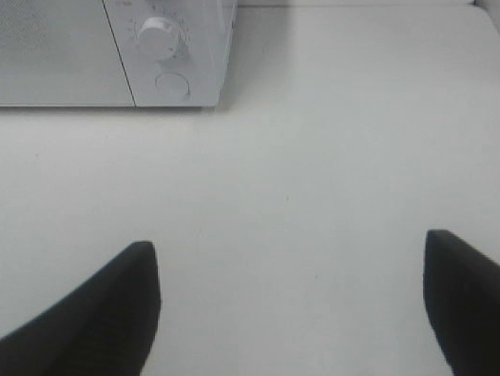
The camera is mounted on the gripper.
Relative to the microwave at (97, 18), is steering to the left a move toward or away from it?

Toward

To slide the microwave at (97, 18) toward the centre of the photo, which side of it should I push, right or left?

Left

